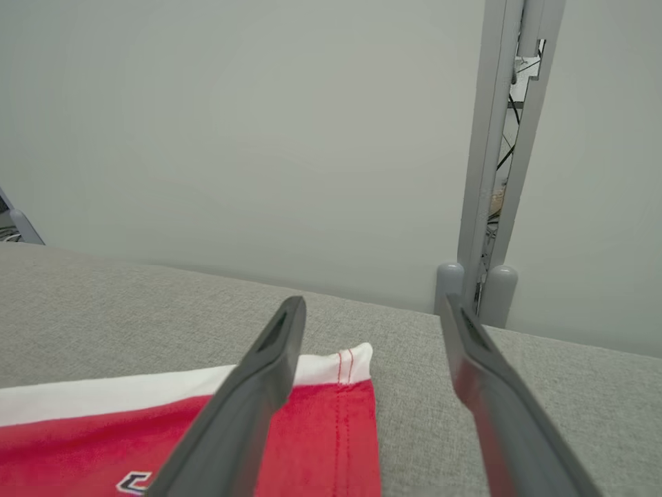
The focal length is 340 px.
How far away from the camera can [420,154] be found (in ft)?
1.406

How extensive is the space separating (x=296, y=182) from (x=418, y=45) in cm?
24.6

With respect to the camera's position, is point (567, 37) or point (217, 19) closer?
point (567, 37)

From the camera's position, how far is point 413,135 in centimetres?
42.1

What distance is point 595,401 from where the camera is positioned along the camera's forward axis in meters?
0.151

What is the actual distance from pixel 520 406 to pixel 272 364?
2.11 inches

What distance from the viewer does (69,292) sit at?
277mm

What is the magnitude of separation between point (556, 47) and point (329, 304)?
32.7 cm

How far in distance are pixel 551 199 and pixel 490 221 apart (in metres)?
0.075

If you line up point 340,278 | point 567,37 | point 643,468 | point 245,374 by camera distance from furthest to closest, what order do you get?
point 340,278 → point 567,37 → point 643,468 → point 245,374

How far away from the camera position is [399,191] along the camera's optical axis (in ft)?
1.524

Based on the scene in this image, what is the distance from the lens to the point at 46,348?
0.219 meters

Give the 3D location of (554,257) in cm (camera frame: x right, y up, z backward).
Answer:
(29.6, -1.0, -42.3)

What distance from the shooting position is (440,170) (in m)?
0.427

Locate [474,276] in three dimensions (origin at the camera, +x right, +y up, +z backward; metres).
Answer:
(0.205, -0.039, -0.470)

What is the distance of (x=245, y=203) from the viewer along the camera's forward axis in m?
0.596

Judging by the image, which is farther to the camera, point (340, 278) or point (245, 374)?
point (340, 278)

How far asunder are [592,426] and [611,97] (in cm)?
33.6

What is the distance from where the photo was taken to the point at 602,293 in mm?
417

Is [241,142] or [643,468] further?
[241,142]

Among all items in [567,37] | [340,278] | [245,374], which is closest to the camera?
[245,374]

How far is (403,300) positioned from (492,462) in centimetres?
50.5

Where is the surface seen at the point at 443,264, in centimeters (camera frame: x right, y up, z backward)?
(16.5, -2.2, -49.1)
